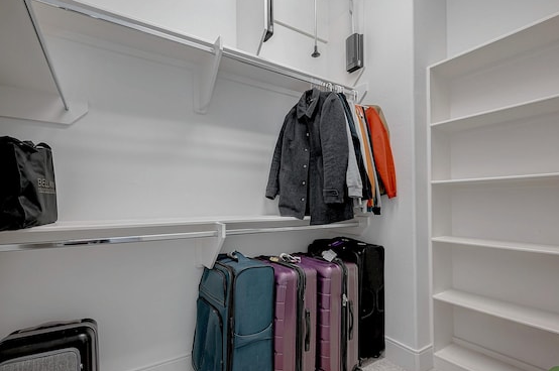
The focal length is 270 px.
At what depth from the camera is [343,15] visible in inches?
90.6

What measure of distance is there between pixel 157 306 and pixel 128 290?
0.62 ft

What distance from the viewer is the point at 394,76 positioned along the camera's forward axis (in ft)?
6.20

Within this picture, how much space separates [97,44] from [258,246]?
1483 mm

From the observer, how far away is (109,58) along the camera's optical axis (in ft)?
4.78

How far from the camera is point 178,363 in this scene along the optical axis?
1540 mm

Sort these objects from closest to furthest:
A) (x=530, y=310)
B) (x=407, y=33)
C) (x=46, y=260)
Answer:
1. (x=46, y=260)
2. (x=530, y=310)
3. (x=407, y=33)

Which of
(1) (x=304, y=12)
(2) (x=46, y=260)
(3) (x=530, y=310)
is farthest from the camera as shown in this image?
(1) (x=304, y=12)

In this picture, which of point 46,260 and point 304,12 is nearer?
point 46,260

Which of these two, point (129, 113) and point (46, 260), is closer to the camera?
point (46, 260)

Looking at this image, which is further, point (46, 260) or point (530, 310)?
point (530, 310)

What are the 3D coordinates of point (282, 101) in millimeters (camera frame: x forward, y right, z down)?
(2074, 17, -632)

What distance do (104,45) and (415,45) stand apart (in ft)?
5.97

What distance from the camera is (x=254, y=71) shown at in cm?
176

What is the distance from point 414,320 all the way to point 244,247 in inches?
45.3

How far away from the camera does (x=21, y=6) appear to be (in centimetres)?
79

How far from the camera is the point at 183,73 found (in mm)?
1658

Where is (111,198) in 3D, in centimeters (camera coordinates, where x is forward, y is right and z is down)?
(143, -89, 7)

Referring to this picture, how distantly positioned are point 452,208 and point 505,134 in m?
0.54

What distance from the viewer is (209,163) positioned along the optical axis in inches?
68.5

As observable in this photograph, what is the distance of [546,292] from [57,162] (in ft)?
8.61

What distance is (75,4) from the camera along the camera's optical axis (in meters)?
1.11

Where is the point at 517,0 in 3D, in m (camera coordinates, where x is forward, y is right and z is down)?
(1.65, 1.39, -1.08)
